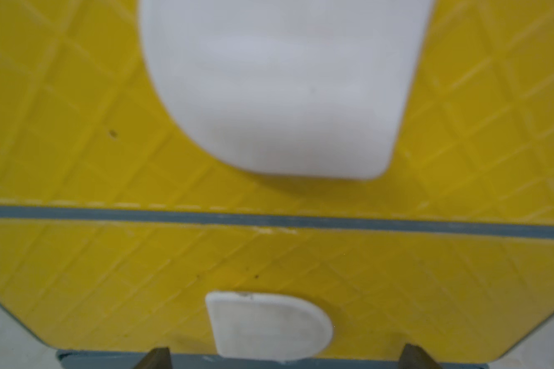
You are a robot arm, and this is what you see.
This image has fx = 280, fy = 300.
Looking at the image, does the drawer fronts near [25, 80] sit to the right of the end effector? nope
